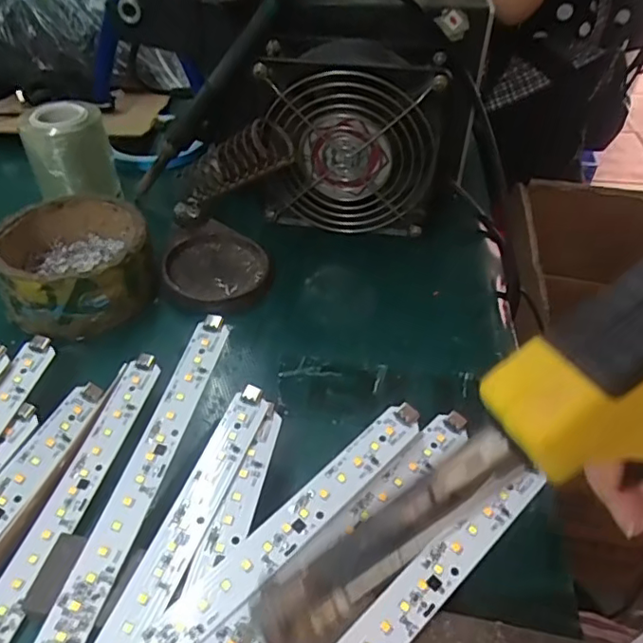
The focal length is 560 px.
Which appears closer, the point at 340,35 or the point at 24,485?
the point at 24,485

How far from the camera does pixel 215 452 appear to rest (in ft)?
0.789

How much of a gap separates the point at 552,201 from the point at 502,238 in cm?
41.8

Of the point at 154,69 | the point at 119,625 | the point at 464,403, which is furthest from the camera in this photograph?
the point at 154,69

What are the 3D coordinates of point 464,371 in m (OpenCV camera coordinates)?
(0.079, 0.028, 0.309)

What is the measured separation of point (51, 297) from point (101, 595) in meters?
0.161

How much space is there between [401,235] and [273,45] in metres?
0.148

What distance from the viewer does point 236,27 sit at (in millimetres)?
358

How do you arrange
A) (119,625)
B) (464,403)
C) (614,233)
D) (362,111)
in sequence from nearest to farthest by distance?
(119,625) → (464,403) → (362,111) → (614,233)

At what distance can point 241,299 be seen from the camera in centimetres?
34.2

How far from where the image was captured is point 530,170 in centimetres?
91.9

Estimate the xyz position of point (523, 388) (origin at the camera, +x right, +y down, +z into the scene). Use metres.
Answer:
(0.052, 0.017, 0.145)

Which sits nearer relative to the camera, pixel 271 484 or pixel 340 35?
pixel 271 484

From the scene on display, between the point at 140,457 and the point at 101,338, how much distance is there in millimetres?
114

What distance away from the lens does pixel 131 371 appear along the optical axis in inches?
11.25

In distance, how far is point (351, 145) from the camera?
35.1 cm

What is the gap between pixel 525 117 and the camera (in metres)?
0.763

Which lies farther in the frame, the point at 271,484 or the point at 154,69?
the point at 154,69

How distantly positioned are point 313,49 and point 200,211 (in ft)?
0.406

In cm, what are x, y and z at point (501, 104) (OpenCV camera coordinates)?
(22.9, -27.6, 71.1)

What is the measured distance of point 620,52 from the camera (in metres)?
0.746

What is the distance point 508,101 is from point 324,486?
63.1 centimetres

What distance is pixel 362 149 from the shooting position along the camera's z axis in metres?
0.350
